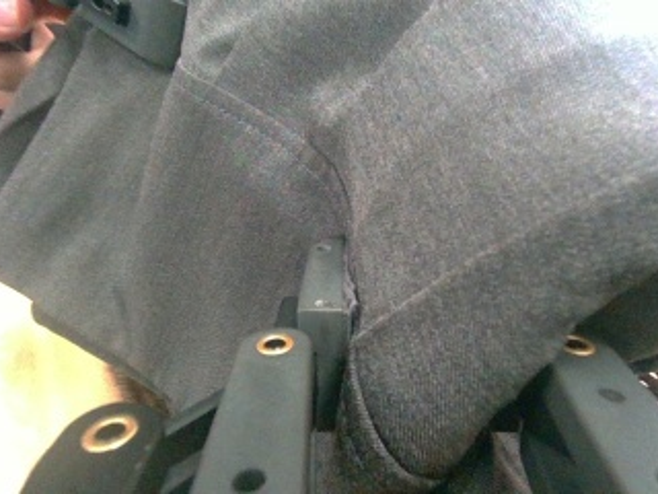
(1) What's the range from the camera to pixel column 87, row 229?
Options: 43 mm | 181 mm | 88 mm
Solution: 181 mm
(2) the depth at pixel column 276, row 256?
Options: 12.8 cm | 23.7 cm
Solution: 12.8 cm
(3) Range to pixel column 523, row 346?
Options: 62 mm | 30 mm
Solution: 62 mm
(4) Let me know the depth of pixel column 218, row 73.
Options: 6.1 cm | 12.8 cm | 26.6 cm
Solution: 12.8 cm
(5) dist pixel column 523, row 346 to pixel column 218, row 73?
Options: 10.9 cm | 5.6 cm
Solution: 10.9 cm
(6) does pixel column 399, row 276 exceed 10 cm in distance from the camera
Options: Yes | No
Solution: No
